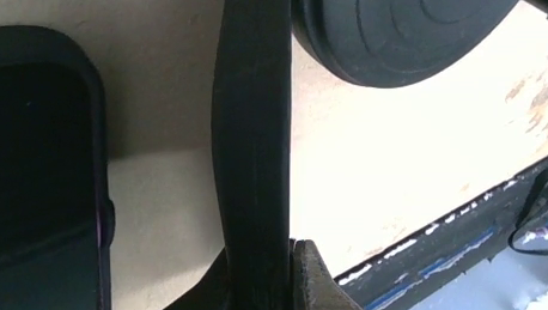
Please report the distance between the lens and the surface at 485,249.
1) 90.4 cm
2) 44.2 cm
2

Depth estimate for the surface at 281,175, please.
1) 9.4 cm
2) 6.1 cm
1

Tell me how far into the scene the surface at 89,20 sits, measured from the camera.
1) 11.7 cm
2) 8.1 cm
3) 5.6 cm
1

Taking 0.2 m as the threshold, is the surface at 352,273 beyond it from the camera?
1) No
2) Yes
2

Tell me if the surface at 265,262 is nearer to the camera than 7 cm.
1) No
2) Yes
1

